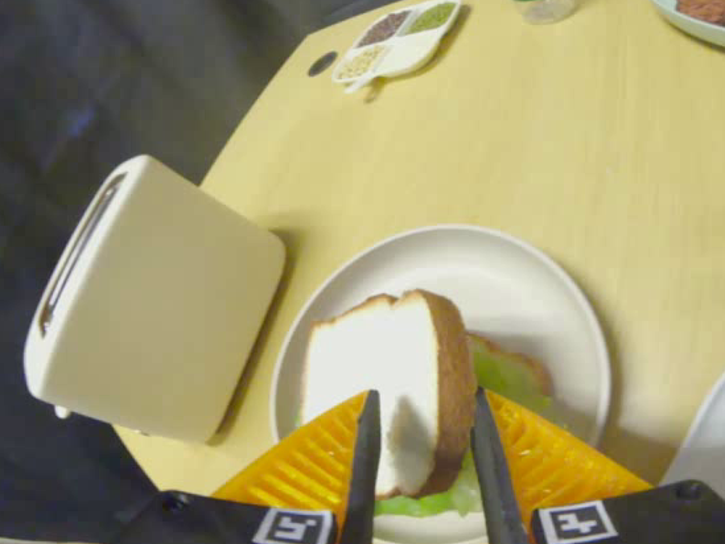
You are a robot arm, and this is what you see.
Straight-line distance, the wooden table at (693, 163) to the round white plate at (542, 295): 13.1 cm.
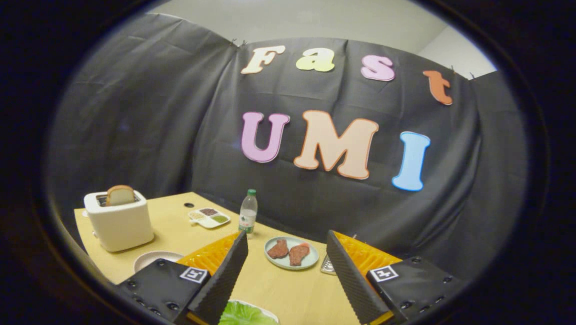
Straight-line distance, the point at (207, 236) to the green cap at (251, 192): 26.5 cm.
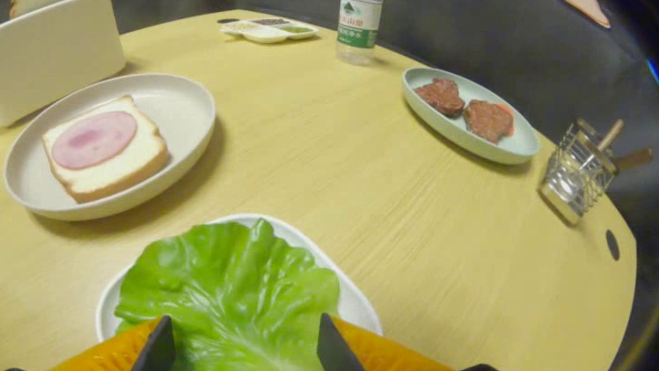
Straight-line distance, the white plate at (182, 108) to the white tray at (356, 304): 25.2 cm.
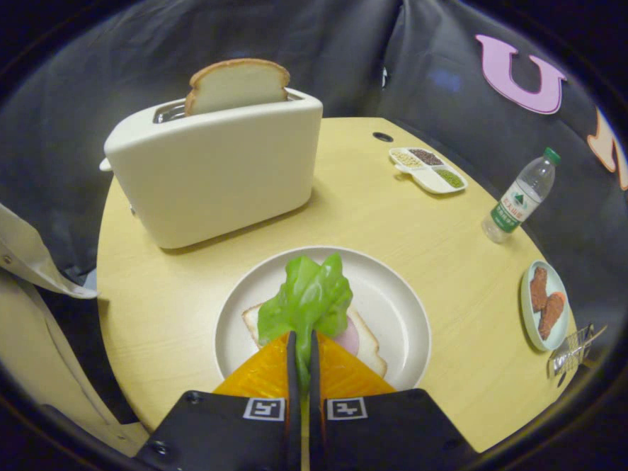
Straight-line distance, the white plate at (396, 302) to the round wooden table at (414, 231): 14.6 cm.
